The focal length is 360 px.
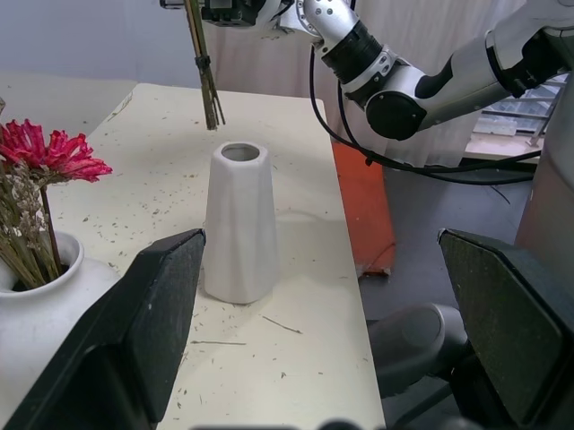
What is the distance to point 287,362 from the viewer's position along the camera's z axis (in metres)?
0.286

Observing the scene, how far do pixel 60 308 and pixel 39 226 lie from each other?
43 millimetres

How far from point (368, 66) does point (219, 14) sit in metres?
0.162

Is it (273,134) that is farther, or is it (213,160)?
(273,134)

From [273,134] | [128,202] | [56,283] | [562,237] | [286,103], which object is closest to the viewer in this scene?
[56,283]

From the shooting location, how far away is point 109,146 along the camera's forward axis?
523 millimetres

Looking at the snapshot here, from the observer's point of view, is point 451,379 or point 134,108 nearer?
point 451,379

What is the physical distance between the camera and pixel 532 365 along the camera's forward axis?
0.215 ft

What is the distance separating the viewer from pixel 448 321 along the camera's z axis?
0.456m

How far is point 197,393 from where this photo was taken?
0.260 m

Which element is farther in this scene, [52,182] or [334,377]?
[334,377]

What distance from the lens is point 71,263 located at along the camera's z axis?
188 millimetres

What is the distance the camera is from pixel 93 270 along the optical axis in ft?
0.651

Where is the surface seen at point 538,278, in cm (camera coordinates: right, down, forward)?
(5.0, 1.2, 6.9)

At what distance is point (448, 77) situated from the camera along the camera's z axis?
1.145 ft

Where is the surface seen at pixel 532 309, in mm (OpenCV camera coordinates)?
(46, 17, 65)

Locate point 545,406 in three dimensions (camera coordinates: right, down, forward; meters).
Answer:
(0.047, 0.034, 0.064)

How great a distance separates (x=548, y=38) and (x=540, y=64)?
23 mm

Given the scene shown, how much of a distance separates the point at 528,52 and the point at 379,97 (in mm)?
136

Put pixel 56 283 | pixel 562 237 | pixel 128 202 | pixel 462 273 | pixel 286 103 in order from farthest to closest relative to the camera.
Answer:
pixel 286 103 → pixel 128 202 → pixel 562 237 → pixel 56 283 → pixel 462 273

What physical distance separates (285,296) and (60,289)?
201 millimetres

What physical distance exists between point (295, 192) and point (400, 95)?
0.178 m

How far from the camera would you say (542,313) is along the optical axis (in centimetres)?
6.3
